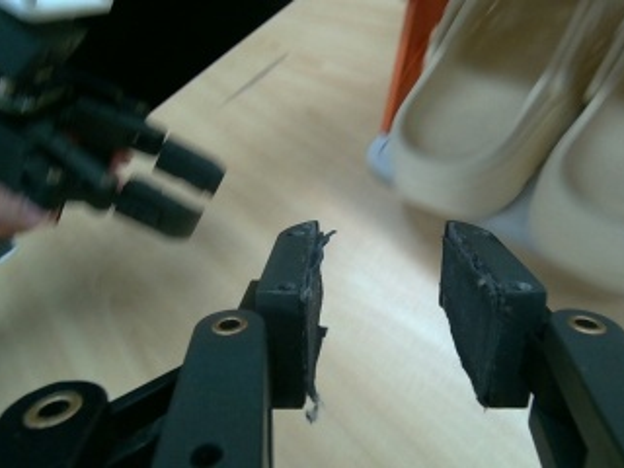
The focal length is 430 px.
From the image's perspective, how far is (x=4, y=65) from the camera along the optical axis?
0.207 m

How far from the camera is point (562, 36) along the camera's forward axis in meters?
0.239

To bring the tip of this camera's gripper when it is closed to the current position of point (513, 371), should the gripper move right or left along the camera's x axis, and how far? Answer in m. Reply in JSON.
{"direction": "right", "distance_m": 0.018}

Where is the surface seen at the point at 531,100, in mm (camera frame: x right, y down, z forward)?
(119, -72, 219)

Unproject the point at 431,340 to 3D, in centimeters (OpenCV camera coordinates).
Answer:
(6.9, 6.1, 23.7)

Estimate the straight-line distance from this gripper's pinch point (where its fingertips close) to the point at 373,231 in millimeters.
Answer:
181

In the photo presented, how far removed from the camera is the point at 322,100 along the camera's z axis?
384mm

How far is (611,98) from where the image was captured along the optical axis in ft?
0.694

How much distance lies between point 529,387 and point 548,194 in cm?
15.5

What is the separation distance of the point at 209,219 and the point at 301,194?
0.255 feet

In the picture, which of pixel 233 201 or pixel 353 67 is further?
pixel 353 67

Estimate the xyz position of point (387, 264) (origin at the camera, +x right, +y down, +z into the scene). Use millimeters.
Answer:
(49, 20, 273)

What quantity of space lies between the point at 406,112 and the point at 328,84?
16.3 centimetres

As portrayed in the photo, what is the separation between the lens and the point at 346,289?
0.273 meters

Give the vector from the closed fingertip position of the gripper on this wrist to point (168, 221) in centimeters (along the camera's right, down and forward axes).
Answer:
(-9.3, -1.3, 11.8)

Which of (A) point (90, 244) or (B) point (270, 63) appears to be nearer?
(A) point (90, 244)

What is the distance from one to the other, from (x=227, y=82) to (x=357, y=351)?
0.322 meters

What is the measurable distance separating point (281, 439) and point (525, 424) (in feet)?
0.421

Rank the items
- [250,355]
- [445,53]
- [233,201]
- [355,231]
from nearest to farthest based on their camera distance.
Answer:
[250,355]
[445,53]
[355,231]
[233,201]

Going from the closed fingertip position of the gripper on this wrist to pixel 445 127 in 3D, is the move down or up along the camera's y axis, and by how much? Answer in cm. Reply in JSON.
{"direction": "up", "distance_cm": 7.3}

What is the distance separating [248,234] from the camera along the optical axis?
326mm

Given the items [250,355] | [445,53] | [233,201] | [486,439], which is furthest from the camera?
[233,201]

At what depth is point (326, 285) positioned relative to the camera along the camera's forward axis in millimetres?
279

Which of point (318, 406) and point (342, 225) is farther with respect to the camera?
point (342, 225)

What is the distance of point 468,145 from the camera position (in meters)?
0.249

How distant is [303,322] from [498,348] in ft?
0.115

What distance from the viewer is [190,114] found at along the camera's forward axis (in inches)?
17.21
